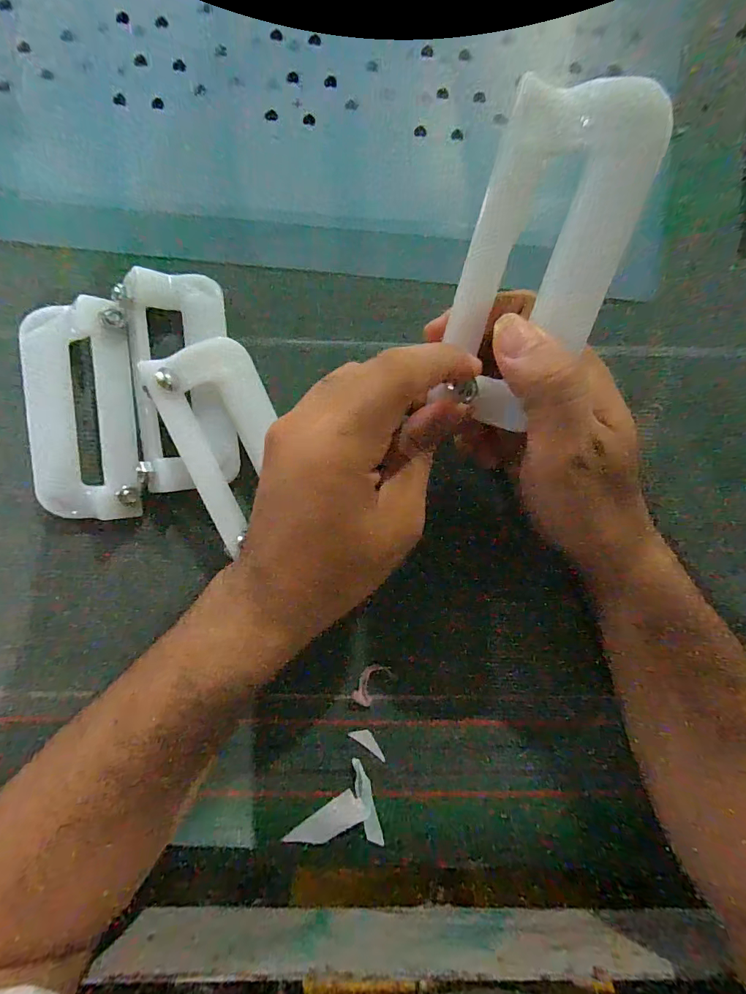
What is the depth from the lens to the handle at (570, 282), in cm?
16.8
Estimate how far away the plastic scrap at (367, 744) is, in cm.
26.1
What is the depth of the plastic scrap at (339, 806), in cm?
26.4
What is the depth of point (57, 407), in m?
0.23
